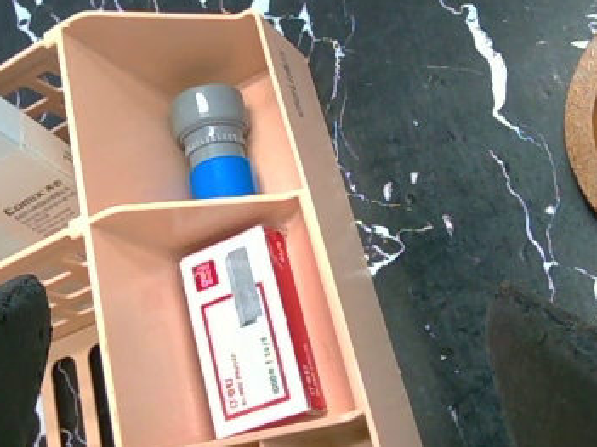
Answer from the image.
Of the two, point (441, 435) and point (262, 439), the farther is point (441, 435).
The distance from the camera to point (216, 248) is 27 cm.
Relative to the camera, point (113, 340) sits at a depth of 23 cm.
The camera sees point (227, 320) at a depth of 26 cm.
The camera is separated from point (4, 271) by 26 cm.
